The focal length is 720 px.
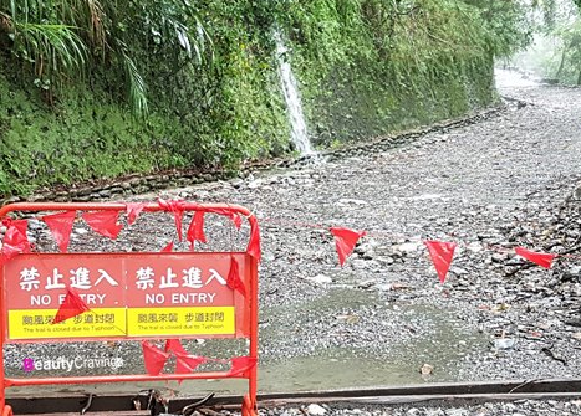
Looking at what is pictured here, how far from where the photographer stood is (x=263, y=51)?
10.4 meters

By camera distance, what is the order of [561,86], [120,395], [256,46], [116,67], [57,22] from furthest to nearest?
[561,86] → [256,46] → [116,67] → [57,22] → [120,395]

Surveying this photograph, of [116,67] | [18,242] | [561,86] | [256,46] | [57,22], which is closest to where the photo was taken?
[18,242]

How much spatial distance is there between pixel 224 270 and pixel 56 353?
1883 mm

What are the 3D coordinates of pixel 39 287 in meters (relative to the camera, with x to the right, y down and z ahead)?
(-0.97, 0.31, 2.75)

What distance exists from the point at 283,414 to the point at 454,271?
2884 mm

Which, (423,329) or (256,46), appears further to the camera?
(256,46)

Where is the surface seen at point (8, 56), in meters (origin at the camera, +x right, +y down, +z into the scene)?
(-2.74, -1.47, 6.96)

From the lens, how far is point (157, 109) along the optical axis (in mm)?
8398

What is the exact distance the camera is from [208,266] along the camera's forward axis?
2.86 metres

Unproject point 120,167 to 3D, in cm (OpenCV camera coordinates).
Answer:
(-184, -44, 775)

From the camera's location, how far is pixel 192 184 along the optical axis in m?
8.55

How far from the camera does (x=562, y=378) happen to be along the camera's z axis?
367cm

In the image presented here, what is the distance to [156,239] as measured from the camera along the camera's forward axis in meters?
6.69

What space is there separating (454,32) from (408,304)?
12.0 m

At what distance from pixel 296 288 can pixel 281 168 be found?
15.6ft

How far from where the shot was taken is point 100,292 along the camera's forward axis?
2.78m

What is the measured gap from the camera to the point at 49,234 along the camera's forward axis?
20.8ft

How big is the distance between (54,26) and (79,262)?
4.44 metres

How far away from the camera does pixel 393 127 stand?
1297 centimetres

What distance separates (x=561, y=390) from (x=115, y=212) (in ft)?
7.63

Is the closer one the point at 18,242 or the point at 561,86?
the point at 18,242

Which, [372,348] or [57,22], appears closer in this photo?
[372,348]
